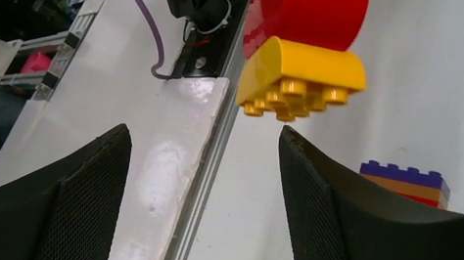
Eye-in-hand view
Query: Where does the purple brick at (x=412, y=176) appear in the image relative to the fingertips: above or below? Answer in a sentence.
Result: The purple brick at (x=412, y=176) appears below the fingertips in the image.
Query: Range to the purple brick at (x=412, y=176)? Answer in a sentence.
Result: Seen from the camera, the purple brick at (x=412, y=176) lies at a depth of 30.0 centimetres.
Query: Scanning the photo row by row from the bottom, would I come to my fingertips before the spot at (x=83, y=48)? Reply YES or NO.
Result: YES.
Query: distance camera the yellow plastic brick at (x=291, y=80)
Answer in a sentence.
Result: Relative to the camera, the yellow plastic brick at (x=291, y=80) sits at a depth of 12.8 centimetres.
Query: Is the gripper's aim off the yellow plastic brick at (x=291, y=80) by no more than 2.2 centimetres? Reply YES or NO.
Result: NO
